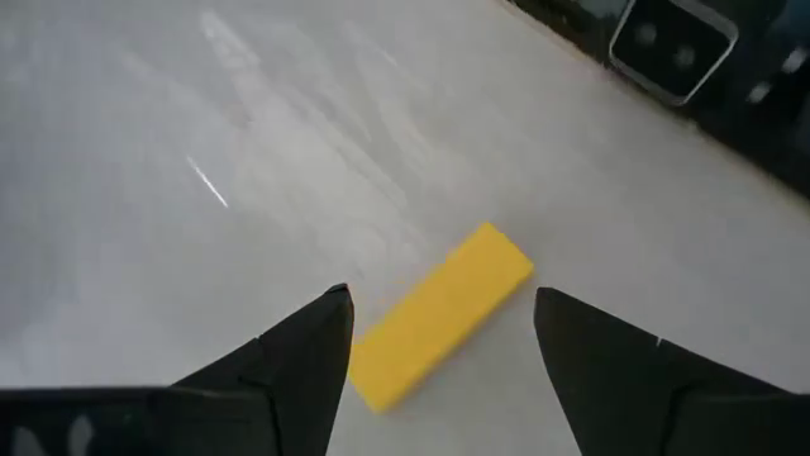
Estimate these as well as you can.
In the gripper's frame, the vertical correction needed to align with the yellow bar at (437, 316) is 2in down.
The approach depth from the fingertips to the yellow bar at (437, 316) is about 3in.
